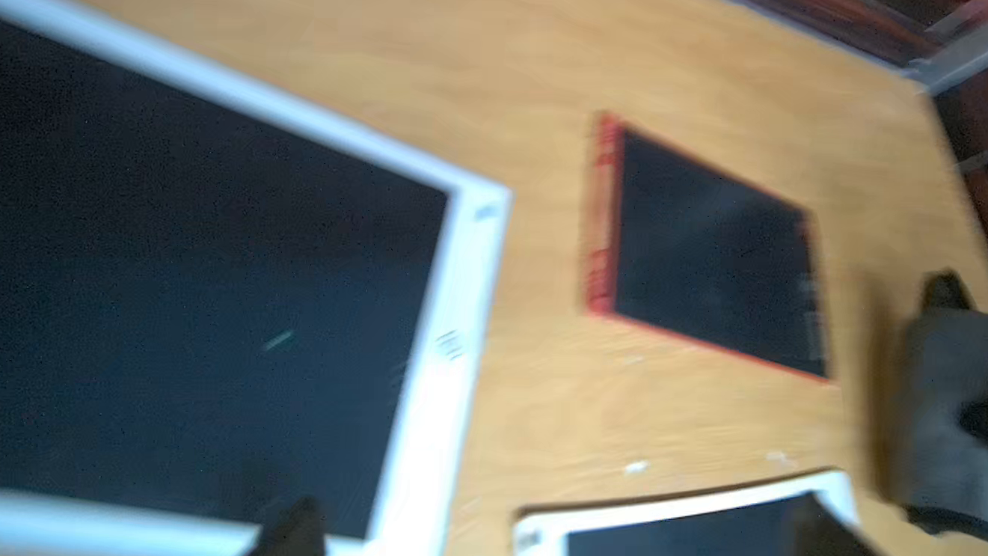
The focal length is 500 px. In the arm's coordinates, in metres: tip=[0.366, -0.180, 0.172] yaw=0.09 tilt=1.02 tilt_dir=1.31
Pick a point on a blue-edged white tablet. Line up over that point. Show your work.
Blue-edged white tablet: pixel (122, 260)
Where the gripper would land: (365, 505)
Offset right in the image ≈ -0.111 m
Offset up in the image ≈ 0.085 m
Image right, in the arm's axes = (cos(yaw), sin(yaw)) = (cos(0.09), sin(0.09)) = (0.996, 0.090)
Image up, in the arm's axes = (-sin(yaw), cos(yaw)) = (-0.090, 0.996)
Move = offset right × image right + offset up × image up = -0.111 × (0.996, 0.090) + 0.085 × (-0.090, 0.996) = (-0.118, 0.075) m
Target = tip + move = (0.366, -0.180) + (-0.118, 0.075) = (0.248, -0.105) m
Distance to move = √((-0.118)² + 0.075²) = 0.140 m
Lined up to begin with (within 0.02 m)? 0.140 ≥ 0.02, so no
